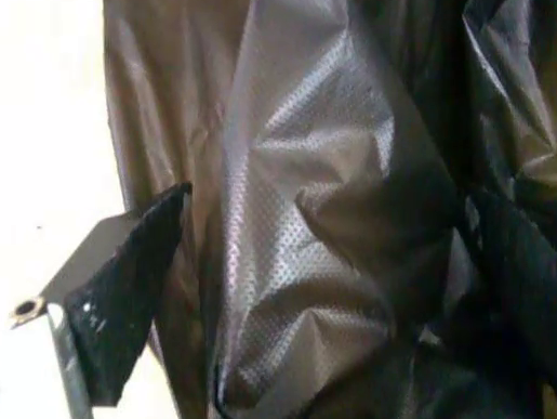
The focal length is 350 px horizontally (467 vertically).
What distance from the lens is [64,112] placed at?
36.2 cm

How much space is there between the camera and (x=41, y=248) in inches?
13.82

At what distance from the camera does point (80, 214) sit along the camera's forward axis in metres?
0.352

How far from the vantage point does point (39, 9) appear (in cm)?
37.2

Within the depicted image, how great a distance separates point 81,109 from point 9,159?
7.9 centimetres

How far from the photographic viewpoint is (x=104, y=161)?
1.166 ft

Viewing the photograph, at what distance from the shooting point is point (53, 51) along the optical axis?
368 millimetres

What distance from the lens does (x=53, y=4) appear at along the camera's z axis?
372 millimetres

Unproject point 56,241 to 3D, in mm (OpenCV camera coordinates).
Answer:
(-213, 23, 351)

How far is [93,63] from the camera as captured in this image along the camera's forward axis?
364 millimetres

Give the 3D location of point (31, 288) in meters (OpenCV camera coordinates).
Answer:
(-0.234, 0.056, 0.348)

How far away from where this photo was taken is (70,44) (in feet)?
1.205

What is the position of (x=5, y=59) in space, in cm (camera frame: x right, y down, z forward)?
(-27.8, -11.6, 37.0)
